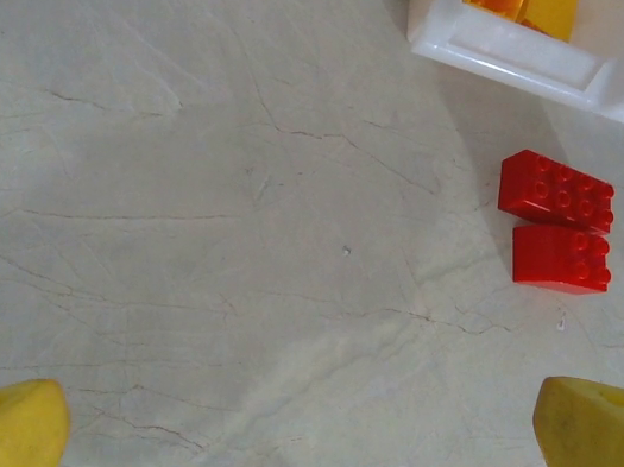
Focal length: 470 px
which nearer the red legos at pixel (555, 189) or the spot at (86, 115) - The spot at (86, 115).
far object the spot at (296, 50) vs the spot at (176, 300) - The spot at (296, 50).
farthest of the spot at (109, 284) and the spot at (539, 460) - The spot at (539, 460).
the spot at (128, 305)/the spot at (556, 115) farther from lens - The spot at (556, 115).
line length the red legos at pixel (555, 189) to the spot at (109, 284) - 233 mm.
